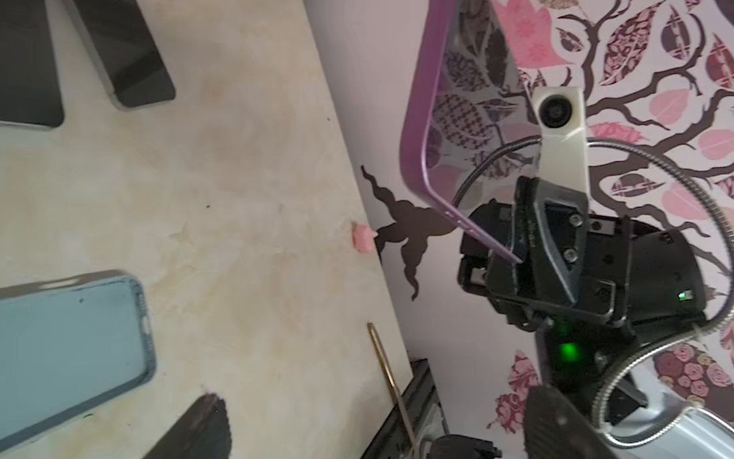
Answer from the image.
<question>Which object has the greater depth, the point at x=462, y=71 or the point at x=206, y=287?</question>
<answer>the point at x=206, y=287</answer>
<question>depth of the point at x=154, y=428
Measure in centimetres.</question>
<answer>roughly 33.9 cm</answer>
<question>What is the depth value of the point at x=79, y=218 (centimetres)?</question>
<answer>roughly 31.9 cm</answer>
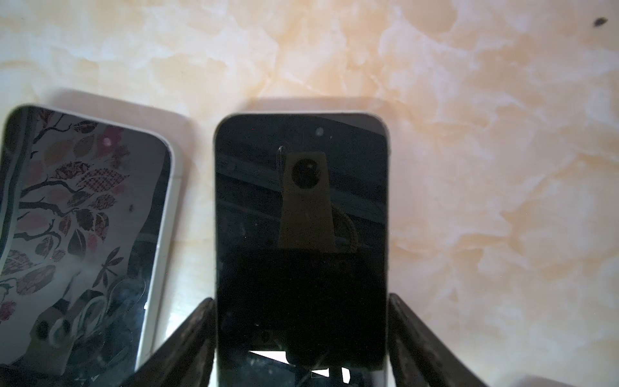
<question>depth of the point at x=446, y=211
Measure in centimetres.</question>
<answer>roughly 9.6 cm</answer>
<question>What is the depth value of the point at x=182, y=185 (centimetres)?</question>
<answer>roughly 9.5 cm</answer>
